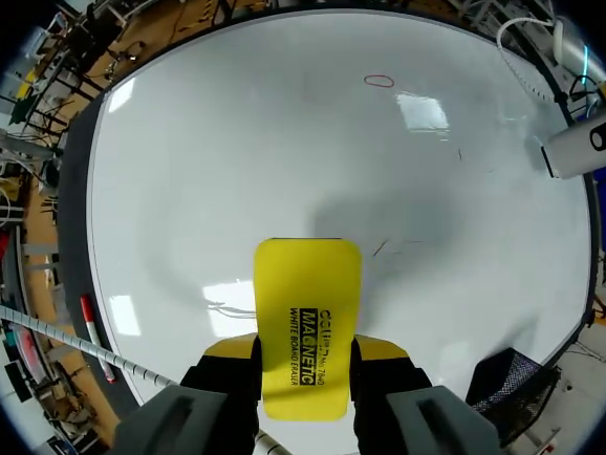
Looking through the camera, the point at (197, 277) is about 178 mm away.
From the lens, the point at (189, 114) is about 189 mm away.
From where the picture was taken, the whiteboard located at (279, 143) is about 180 mm away.
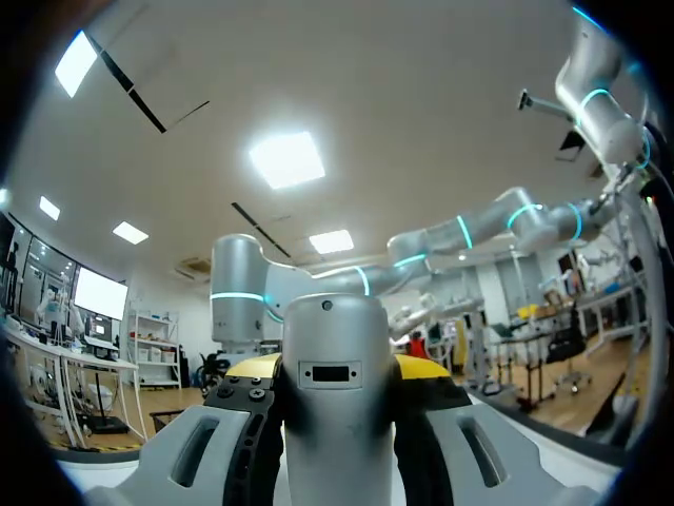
Looking through the camera, the point at (320, 127) is about 1668 mm away.
From the lens, the point at (437, 217) is about 3146 mm away.
From where the picture was taken, the point at (516, 210) is about 465 mm away.
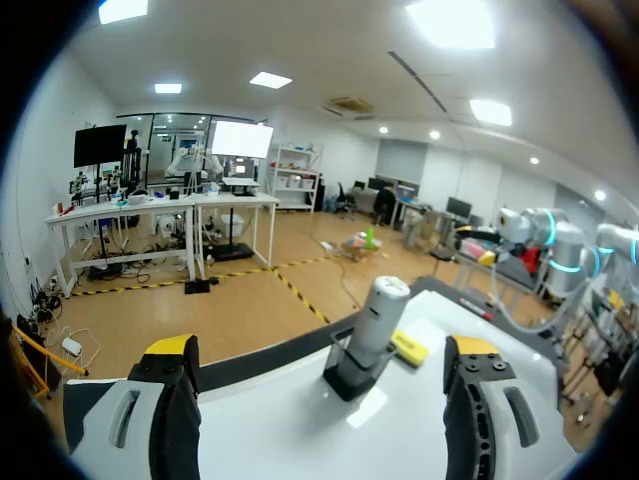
Looking through the camera, the point at (208, 261) is about 2028 mm away.
From the lens, the probe located at (374, 320) is about 229 mm away.
From where the picture was taken, the point at (242, 287) is about 1784 mm away.
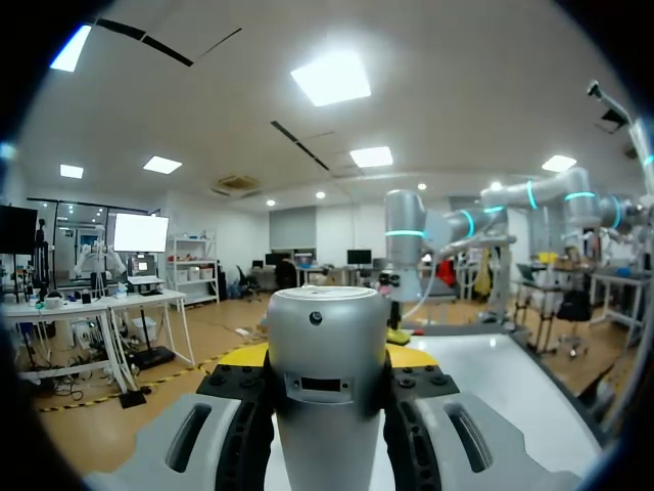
Looking through the camera, the probe located at (327, 378) is about 70 mm away.
From the lens, the point at (343, 136) is about 2598 mm away.
From where the picture was taken, the point at (472, 166) is about 3068 mm away.
